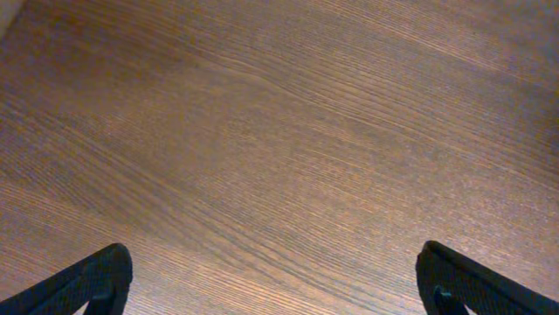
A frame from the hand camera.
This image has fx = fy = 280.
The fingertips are 16.9 cm off the work surface.
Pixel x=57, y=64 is 0.0 cm above the work surface.
